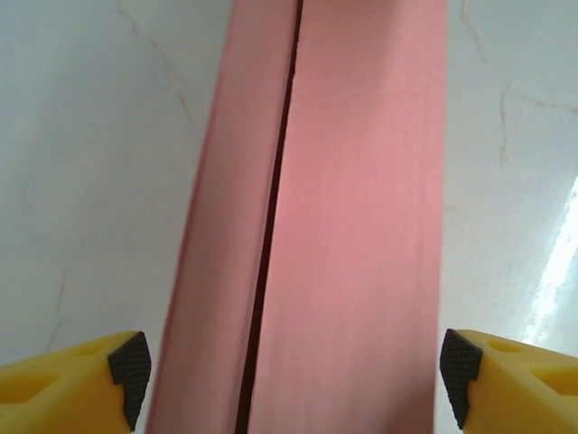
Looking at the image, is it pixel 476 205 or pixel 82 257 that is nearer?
pixel 476 205

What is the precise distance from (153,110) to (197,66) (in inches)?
1.46

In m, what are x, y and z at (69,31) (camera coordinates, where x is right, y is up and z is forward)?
(-0.141, 0.119, 0.225)

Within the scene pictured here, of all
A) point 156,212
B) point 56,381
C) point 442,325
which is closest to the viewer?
point 56,381

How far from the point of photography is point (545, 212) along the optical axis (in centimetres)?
17.9

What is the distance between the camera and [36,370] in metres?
0.072

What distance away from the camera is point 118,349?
8.0 centimetres

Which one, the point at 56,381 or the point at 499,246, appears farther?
the point at 499,246

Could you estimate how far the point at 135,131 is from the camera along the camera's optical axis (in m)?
0.213

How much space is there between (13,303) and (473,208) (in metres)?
0.271

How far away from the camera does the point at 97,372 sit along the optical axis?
0.235 feet

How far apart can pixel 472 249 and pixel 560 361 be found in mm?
118

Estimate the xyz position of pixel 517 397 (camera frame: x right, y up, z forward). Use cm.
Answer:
(4.1, -3.3, 6.4)

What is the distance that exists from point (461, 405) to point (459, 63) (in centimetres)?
17.5

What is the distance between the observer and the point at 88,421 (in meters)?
0.069

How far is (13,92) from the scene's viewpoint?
226 mm

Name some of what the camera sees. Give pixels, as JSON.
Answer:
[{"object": "paper box", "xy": [361, 226]}]

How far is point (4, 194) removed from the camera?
22.1 centimetres
